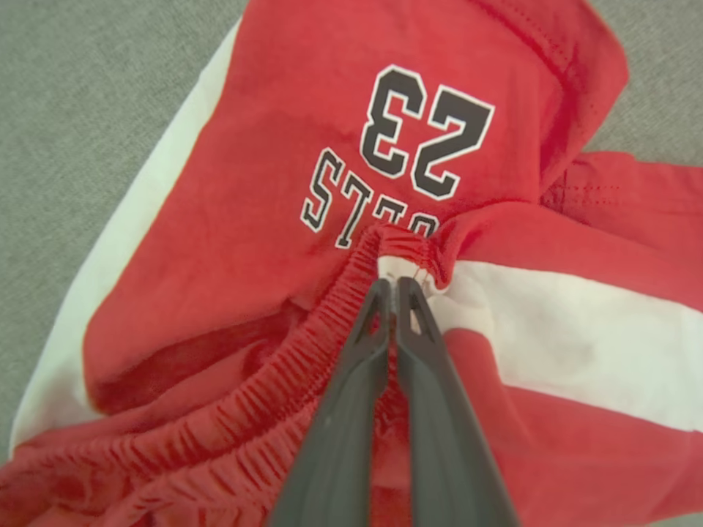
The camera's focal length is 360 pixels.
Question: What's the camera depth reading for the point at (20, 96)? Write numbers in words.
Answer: One hundred twenty-six millimetres.

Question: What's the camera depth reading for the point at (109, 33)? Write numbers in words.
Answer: One hundred twenty-six millimetres.

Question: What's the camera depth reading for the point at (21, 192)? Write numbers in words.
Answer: One hundred twenty-six millimetres.

